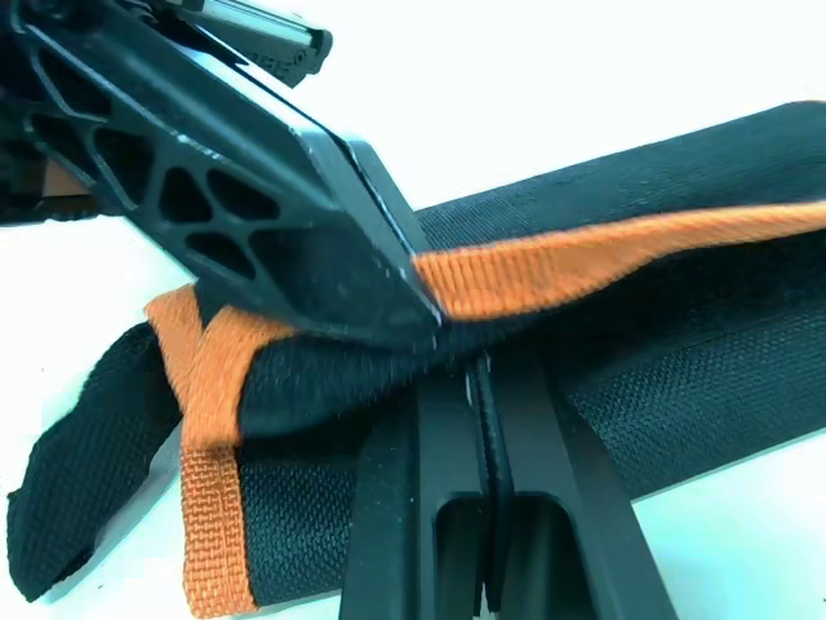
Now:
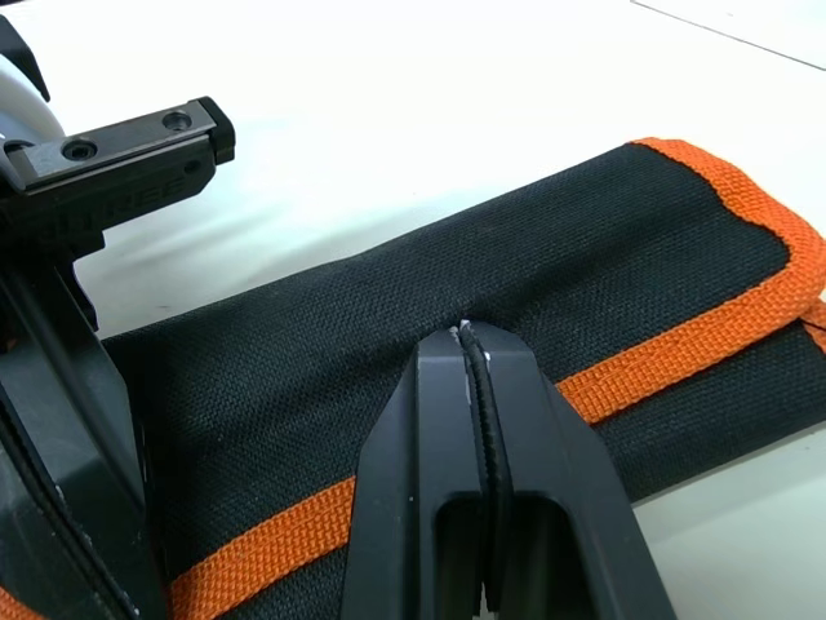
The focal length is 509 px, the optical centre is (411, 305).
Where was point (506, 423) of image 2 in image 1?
on the gripper
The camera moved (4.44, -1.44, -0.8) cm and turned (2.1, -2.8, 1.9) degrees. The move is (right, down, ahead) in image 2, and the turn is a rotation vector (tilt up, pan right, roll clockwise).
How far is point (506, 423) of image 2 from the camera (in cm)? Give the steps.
Same point in image 1: it moves with the camera, so can't triangulate
Depth ~ 6.6 cm
